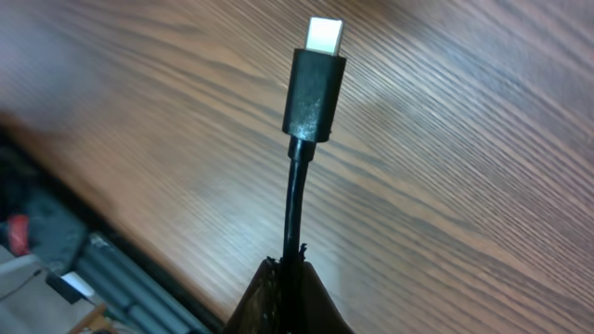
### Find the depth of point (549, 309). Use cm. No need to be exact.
21 centimeters.

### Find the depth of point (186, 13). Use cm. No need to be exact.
24 centimeters.

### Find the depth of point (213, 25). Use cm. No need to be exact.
24 centimeters.

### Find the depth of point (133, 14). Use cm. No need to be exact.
26 centimeters.

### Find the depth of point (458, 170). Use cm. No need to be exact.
21 centimeters.

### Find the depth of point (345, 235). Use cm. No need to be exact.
24 centimeters.

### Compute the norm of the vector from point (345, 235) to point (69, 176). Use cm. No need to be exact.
28 centimeters.

